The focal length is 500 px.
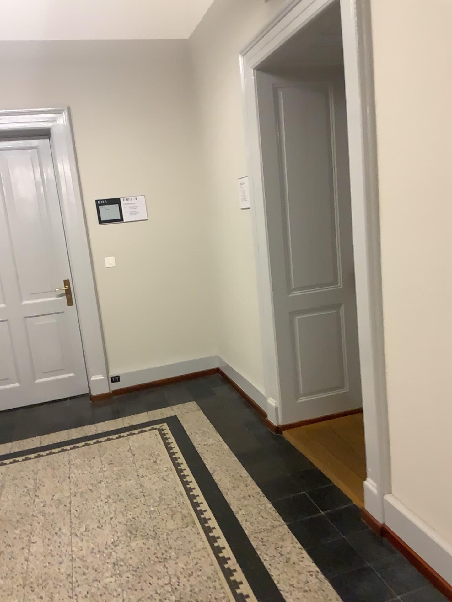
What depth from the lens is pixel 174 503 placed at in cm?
268

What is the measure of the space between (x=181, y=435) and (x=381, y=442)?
5.51ft

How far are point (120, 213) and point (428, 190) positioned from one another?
10.1 ft

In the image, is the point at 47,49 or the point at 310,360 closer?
the point at 310,360

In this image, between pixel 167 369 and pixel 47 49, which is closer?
pixel 47 49

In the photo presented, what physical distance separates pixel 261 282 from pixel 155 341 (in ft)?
5.50

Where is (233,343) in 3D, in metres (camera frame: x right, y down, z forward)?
(0.07, 0.41, 4.21)

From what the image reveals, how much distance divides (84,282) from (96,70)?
177cm

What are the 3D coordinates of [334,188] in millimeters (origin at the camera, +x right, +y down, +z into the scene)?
(719, -700, 3293)

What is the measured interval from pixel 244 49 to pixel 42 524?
2.95 metres

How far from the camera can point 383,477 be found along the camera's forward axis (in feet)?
7.32

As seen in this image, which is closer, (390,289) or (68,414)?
(390,289)

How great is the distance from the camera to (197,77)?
4.28m

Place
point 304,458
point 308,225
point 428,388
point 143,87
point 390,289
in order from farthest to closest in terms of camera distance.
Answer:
point 143,87
point 308,225
point 304,458
point 390,289
point 428,388

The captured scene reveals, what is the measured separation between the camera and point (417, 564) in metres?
2.02

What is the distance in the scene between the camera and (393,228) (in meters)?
1.93

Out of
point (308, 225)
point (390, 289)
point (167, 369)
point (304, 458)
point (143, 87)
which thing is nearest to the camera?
point (390, 289)

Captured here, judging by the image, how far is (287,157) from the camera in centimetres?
316

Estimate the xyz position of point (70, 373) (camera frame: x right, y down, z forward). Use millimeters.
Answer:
(-1403, 724, 4551)

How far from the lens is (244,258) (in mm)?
3611

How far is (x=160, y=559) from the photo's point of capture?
2.25 meters

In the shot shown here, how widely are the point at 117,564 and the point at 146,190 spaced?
3036 millimetres

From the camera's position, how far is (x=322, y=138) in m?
3.22
